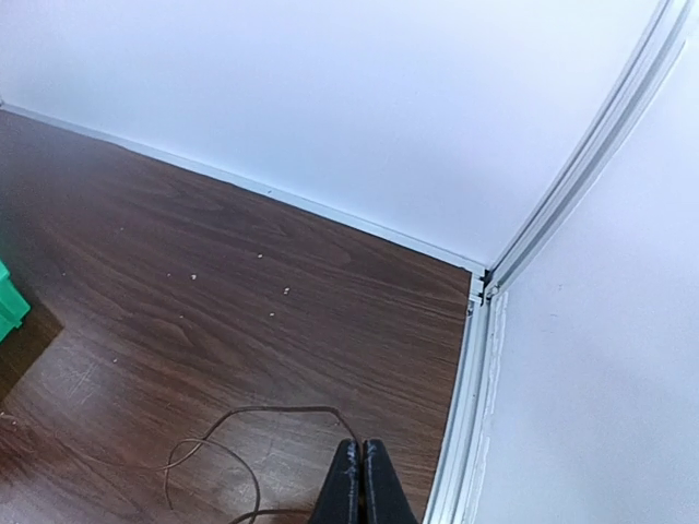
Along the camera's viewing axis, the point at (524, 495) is 252 mm out.
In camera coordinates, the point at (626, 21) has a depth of 236 mm.
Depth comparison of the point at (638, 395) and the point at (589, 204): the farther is the point at (589, 204).
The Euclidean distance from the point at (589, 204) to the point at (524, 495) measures 299 mm.
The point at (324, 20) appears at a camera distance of 339 mm.
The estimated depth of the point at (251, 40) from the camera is 375 mm.
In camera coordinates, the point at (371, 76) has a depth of 375 mm.
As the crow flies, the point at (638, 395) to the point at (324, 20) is 439 mm.
